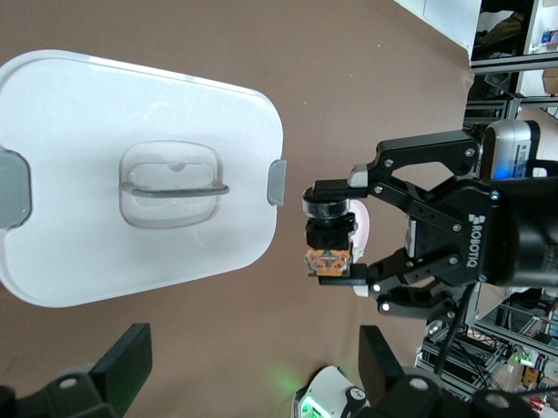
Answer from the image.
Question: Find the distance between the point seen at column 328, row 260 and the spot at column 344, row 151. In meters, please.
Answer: 0.590

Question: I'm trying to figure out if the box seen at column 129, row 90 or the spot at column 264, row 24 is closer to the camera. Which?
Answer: box seen at column 129, row 90

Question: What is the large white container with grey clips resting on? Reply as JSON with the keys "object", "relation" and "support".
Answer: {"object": "large white container", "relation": "on", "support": "brown surface"}

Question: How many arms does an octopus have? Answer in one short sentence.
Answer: An octopus has eight arms.

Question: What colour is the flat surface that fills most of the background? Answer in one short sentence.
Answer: The surface is brown.

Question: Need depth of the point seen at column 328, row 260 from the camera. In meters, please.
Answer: 0.281

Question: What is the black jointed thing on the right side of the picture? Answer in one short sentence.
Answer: It is a robotic gripper.

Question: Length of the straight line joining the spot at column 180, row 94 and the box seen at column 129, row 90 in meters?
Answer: 0.054

